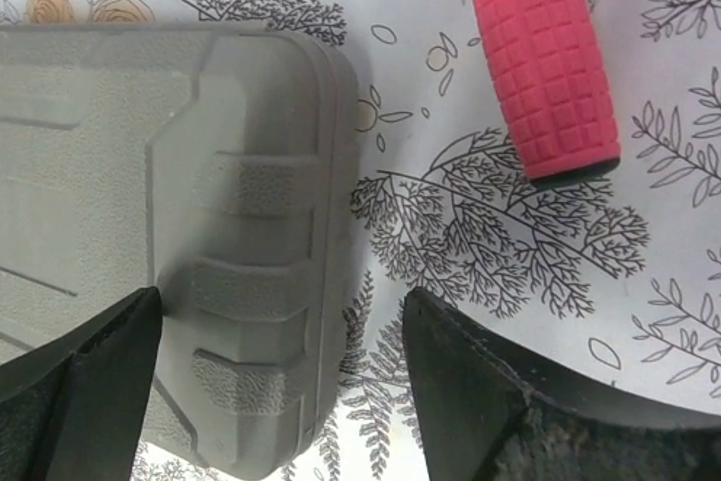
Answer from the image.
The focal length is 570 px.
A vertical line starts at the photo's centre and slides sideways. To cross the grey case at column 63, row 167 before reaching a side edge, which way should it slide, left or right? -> Left.
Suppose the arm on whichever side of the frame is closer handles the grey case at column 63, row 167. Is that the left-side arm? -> Yes.
